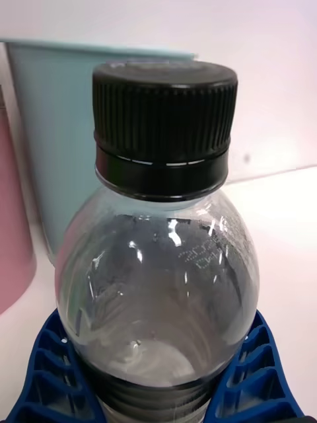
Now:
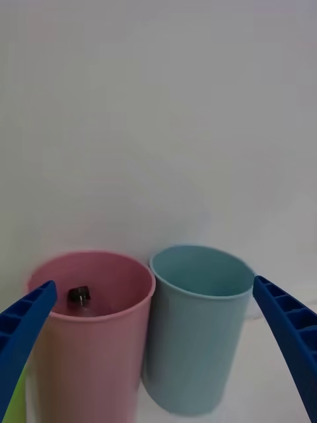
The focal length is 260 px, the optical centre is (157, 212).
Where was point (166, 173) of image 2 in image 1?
out of view
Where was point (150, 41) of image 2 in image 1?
out of view
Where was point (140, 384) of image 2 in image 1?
[46, 258]
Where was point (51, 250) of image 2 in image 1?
out of view
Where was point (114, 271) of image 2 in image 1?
out of view
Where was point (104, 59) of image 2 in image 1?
out of view
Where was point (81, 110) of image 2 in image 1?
out of view
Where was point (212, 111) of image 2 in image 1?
out of view
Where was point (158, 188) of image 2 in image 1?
out of view
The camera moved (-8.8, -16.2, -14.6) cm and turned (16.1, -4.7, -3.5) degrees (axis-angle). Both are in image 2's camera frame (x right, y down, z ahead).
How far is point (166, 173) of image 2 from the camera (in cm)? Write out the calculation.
Match in image 1: out of view, so can't triangulate
Estimated depth ≈ 43.4 cm
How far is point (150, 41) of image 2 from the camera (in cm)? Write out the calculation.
Match in image 1: out of view, so can't triangulate
Estimated depth ≈ 36.5 cm
